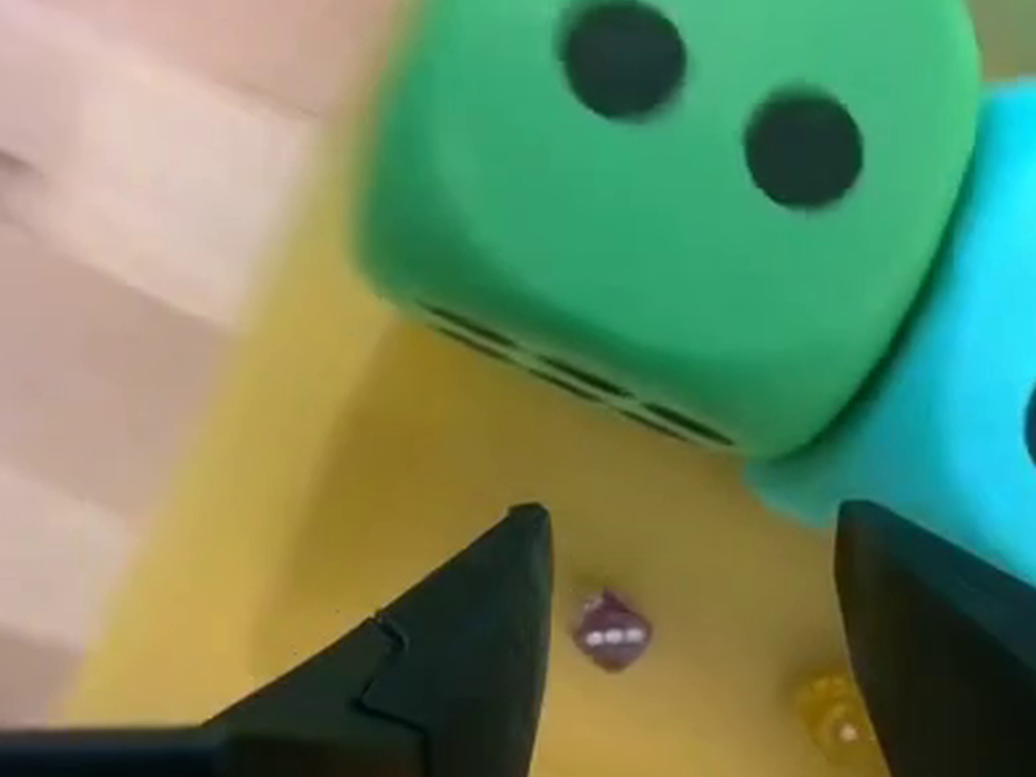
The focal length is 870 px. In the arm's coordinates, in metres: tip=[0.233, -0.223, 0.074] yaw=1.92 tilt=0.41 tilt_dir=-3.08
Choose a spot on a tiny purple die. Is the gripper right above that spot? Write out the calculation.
Tiny purple die: at (610, 635)
Going straight down, the gripper lands at: (633, 502)
Gap right in the image ≈ -0.005 m
Gap up in the image ≈ -0.029 m
Image right, in the arm's axes = (cos(yaw), sin(yaw)) = (cos(1.92), sin(1.92)) = (-0.342, 0.940)
Image up, in the arm's axes = (-sin(yaw), cos(yaw)) = (-0.940, -0.342)
Move = gap right × image right + gap up × image up = -0.005 × (-0.342, 0.940) + (-0.029) × (-0.940, -0.342) = (0.029, 0.005) m
Target = tip + move = (0.233, -0.223) + (0.029, 0.005) = (0.262, -0.218) m
Distance to move = √(0.029² + 0.005²) = 0.029 m
Lined up (within 0.02 m)? 0.029 ≥ 0.02, so no
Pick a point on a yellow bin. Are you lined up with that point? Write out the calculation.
Yellow bin: at (374, 446)
Going straight down, the gripper lands at: (633, 502)
Gap right in the image ≈ -0.056 m
Gap up in the image ≈ 0.012 m
Image right, in the arm's axes = (cos(yaw), sin(yaw)) = (cos(1.92), sin(1.92)) = (-0.342, 0.940)
Image up, in the arm's axes = (-sin(yaw), cos(yaw)) = (-0.940, -0.342)
Move = gap right × image right + gap up × image up = -0.056 × (-0.342, 0.940) + 0.012 × (-0.940, -0.342) = (0.008, -0.057) m
Target = tip + move = (0.233, -0.223) + (0.008, -0.057) = (0.241, -0.280) m
Distance to move = √(0.008² + (-0.057)²) = 0.058 m
Lined up (within 0.02 m)? 0.058 ≥ 0.02, so no
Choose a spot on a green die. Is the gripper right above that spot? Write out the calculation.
Green die: at (674, 131)
Going straight down, the gripper lands at: (633, 502)
Gap right in the image ≈ -0.005 m, after correcting for the viewing angle (in raw pixels, the point is right of the landing spot)
Gap up in the image ≈ 0.054 m
Image right, in the arm's axes = (cos(yaw), sin(yaw)) = (cos(1.92), sin(1.92)) = (-0.342, 0.940)
Image up, in the arm's axes = (-sin(yaw), cos(yaw)) = (-0.940, -0.342)
Move = gap right × image right + gap up × image up = -0.005 × (-0.342, 0.940) + 0.054 × (-0.940, -0.342) = (-0.049, -0.023) m
Target = tip + move = (0.233, -0.223) + (-0.049, -0.023) = (0.184, -0.246) m
Distance to move = √((-0.049)² + (-0.023)²) = 0.054 m
Lined up (within 0.02 m)? 0.054 ≥ 0.02, so no
